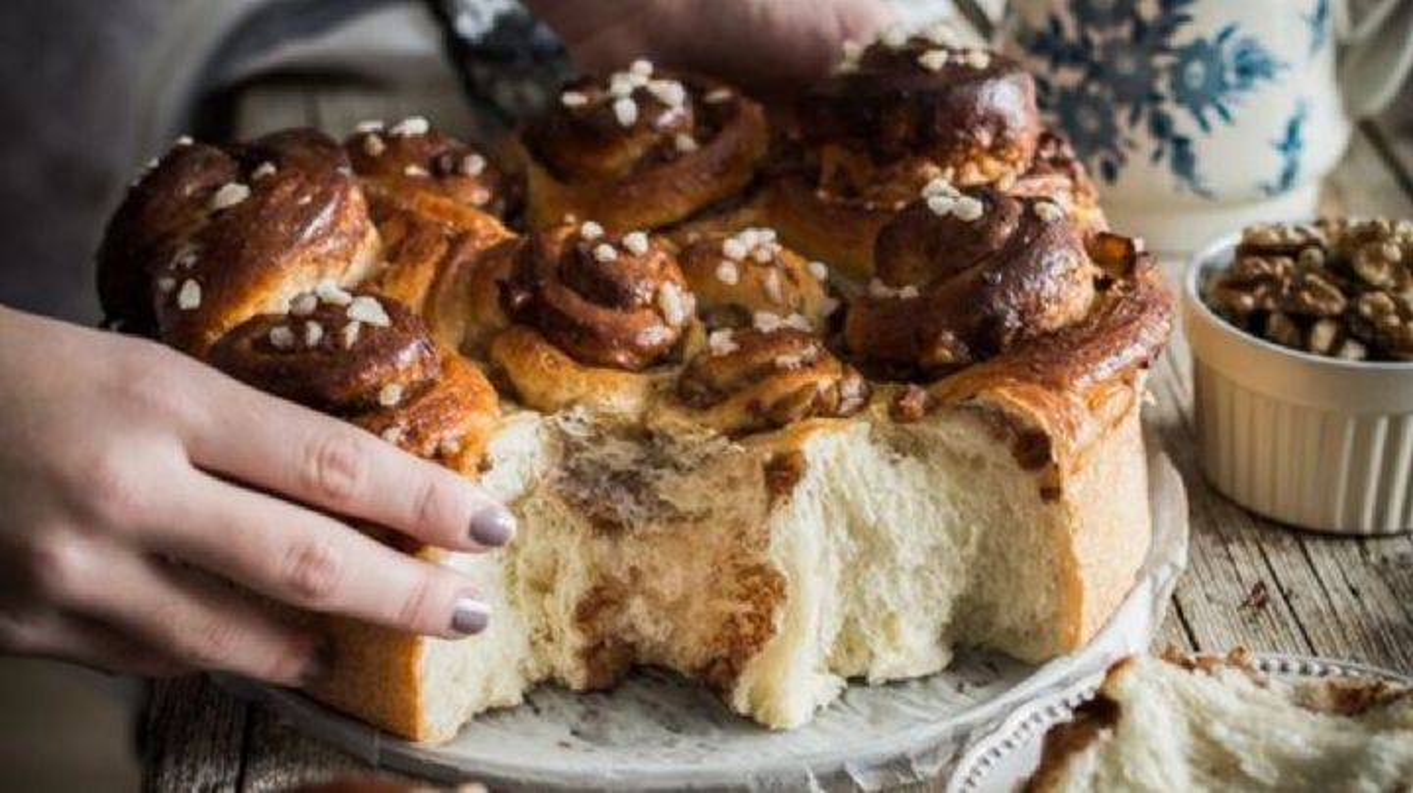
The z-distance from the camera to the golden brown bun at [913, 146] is 78.4 cm.
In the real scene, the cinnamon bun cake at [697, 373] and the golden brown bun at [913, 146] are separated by 10.1 cm, point to point.
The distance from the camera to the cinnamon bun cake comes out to 72.2 cm.
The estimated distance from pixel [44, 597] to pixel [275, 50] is 39.1 cm.
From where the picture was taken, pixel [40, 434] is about 67.1 cm away.
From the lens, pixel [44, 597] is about 68.2 cm away.
